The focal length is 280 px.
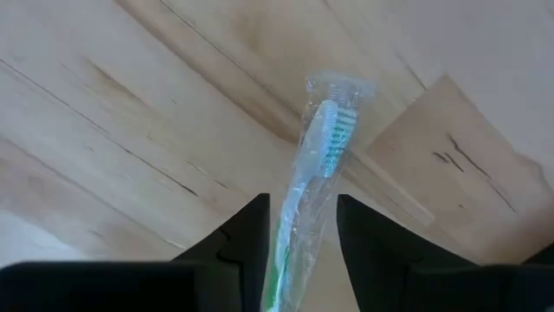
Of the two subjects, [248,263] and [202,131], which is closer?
[248,263]

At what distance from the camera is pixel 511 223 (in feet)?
0.438

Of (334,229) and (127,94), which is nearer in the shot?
(127,94)

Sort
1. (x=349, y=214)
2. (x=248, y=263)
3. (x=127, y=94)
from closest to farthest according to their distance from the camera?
1. (x=248, y=263)
2. (x=349, y=214)
3. (x=127, y=94)

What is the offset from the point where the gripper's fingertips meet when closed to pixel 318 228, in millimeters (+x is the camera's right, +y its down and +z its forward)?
(9, 15, 23)

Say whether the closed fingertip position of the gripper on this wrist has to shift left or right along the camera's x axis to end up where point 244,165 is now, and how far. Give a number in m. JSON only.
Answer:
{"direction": "left", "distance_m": 0.025}

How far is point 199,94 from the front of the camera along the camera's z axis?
114mm

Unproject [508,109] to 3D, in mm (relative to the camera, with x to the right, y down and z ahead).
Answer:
(95, -19, 114)

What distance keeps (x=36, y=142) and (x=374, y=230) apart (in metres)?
0.140

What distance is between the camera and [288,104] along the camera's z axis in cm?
11.5

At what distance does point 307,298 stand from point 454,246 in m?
0.079

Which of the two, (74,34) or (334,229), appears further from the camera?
(334,229)

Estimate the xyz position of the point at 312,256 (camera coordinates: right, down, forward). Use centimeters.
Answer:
(1.7, 4.9, 13.8)

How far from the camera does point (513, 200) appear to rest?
0.129 metres

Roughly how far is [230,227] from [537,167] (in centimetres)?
13.7

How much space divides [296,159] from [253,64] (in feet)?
0.142

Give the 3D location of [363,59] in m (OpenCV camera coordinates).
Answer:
(0.033, -0.038, 0.108)

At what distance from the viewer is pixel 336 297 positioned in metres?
0.150

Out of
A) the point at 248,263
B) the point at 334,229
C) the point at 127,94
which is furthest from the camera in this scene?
the point at 334,229

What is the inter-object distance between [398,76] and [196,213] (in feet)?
0.350

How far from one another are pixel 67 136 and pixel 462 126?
16.8 centimetres

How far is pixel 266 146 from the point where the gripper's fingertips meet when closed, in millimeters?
30

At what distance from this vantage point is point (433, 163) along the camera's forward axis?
123mm

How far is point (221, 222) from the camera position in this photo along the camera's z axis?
0.135m

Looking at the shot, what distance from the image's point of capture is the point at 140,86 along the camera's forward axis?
0.112 metres

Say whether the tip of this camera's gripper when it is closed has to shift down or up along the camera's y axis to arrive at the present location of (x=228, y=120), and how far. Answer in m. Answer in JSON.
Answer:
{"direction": "up", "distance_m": 0.033}

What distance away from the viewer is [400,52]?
0.107 m
